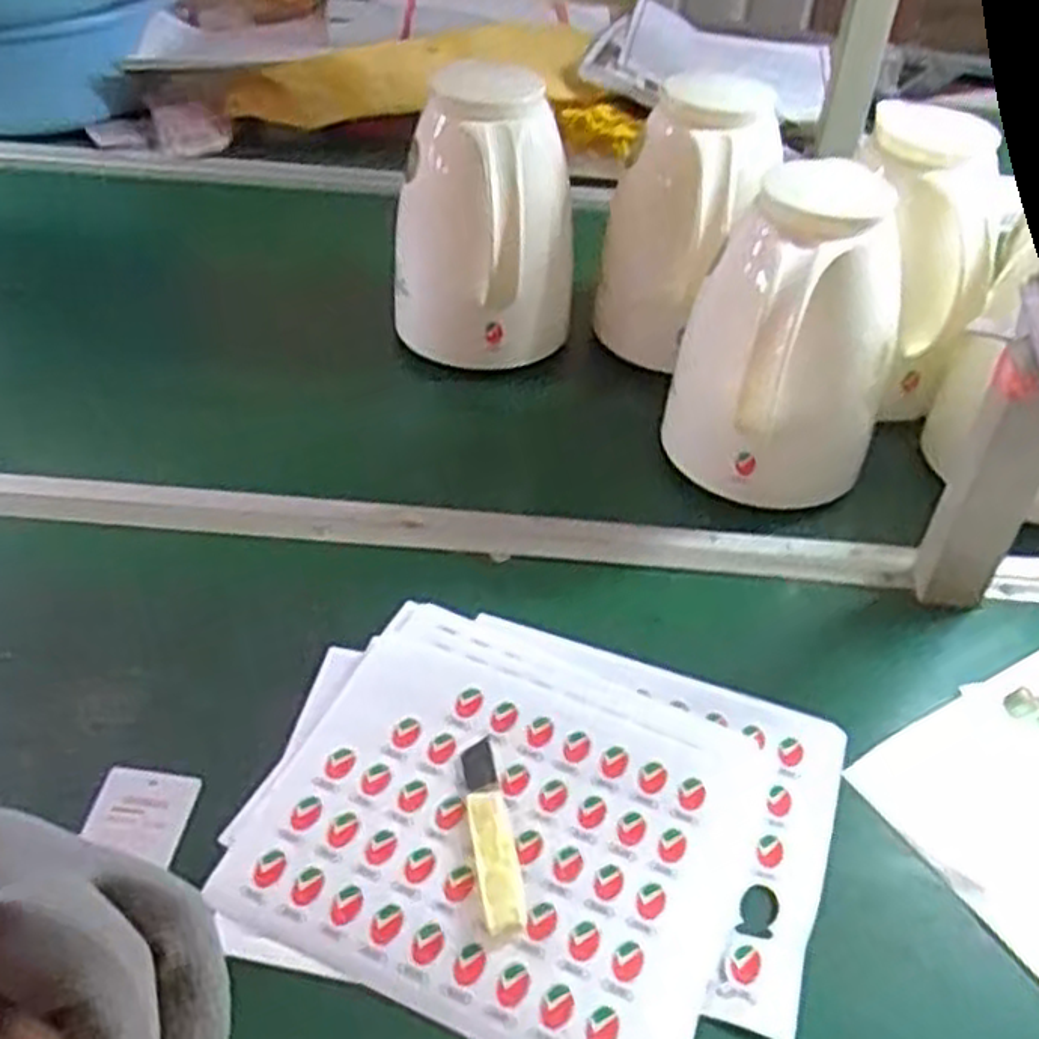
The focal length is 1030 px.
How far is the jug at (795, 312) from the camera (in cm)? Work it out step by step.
Opposite edges: (842, 157), (735, 504)
Actual size ≈ 23.6 cm
Apparent size = √((842 − 735)² + (504 − 157)²) = 363 px
Depth = focal length × actual size ÷ apparent size = 1030 × 23.6 ÷ 363 = 67.0 cm
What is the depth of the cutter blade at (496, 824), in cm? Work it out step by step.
Opposite edges: (476, 741), (508, 934)
Actual size ≈ 9.8 cm
Apparent size = √((508 − 476)² + (934 − 741)²) = 196 px
Depth = focal length × actual size ÷ apparent size = 1030 × 9.8 ÷ 196 = 51.5 cm
